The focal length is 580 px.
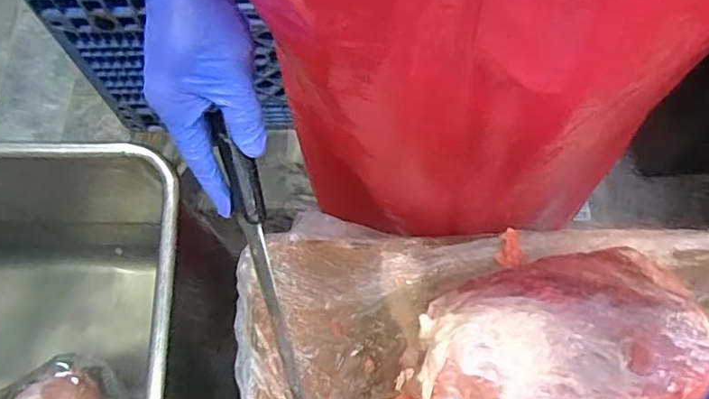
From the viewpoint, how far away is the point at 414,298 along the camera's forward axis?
1.907 ft

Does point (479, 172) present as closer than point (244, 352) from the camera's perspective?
Yes

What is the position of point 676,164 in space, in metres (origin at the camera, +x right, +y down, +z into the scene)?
(0.784, -0.084, 1.395)

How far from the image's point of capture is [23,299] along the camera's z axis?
3.489ft

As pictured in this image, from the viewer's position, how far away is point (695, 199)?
137.7cm

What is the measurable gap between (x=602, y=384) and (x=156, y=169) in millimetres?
542

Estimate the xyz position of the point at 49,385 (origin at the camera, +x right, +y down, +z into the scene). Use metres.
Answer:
(-0.464, 0.282, 0.874)

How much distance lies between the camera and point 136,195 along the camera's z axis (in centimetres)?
106.0

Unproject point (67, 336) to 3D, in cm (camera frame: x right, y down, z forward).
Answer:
(-51.8, 24.7, 103.8)

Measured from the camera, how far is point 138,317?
1.047 m

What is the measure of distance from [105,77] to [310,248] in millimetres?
895

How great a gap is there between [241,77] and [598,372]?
312 millimetres

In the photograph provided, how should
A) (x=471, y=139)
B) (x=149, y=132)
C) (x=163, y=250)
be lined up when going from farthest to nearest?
1. (x=149, y=132)
2. (x=163, y=250)
3. (x=471, y=139)

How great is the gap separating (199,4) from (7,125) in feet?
4.498

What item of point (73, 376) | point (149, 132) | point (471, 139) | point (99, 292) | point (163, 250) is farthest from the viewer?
point (149, 132)

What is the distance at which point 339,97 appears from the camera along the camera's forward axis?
423mm

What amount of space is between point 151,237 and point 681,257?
34.64 inches

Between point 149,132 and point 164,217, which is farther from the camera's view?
point 149,132

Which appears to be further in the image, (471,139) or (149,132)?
(149,132)

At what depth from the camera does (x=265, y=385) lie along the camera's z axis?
1.792 feet

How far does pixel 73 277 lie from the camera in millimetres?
1088

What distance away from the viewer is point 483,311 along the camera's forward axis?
40.1 cm

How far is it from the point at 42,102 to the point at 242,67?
1348 mm
